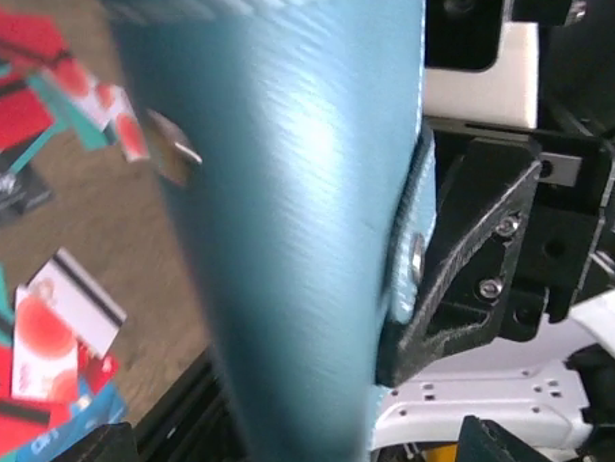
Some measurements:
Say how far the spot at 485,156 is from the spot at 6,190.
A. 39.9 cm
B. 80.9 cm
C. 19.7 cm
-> A. 39.9 cm
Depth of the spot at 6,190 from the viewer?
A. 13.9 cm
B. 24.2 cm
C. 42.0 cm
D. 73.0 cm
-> C. 42.0 cm
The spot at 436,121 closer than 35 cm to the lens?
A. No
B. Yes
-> B. Yes
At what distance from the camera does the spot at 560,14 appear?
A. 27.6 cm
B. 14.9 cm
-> B. 14.9 cm
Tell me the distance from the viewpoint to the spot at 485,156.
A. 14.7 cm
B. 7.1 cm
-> A. 14.7 cm
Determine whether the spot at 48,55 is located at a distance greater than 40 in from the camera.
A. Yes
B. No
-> B. No
